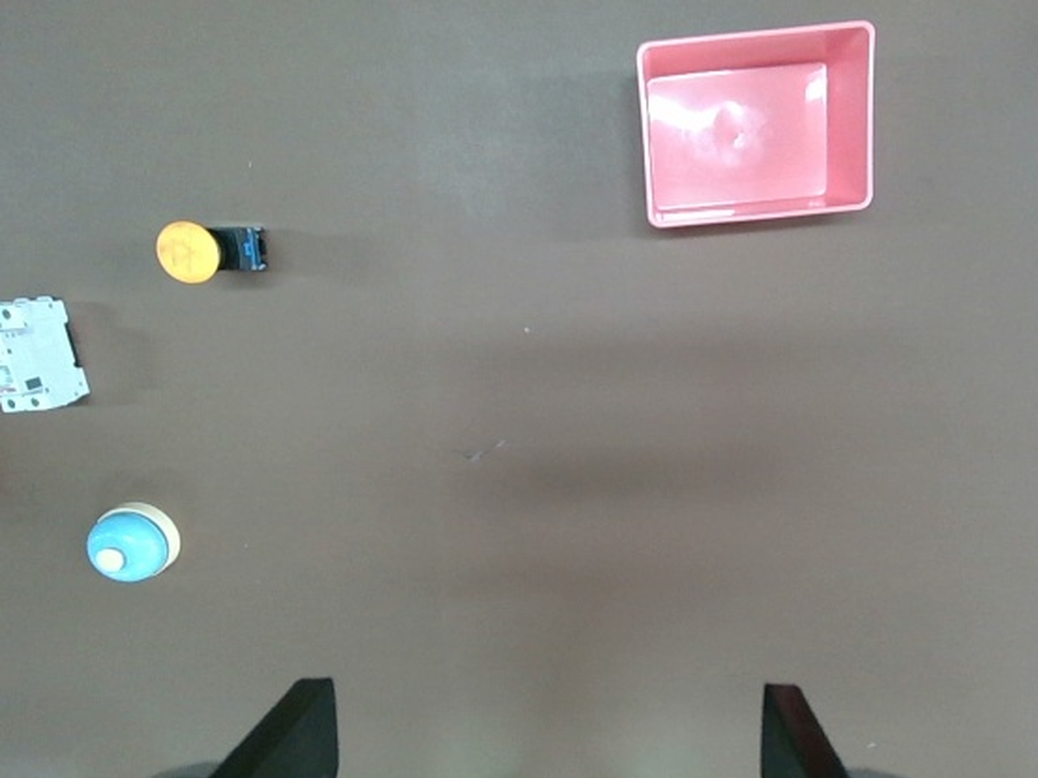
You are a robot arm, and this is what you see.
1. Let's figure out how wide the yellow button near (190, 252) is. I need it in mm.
38 mm.
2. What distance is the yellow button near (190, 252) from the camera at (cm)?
46.2 cm.
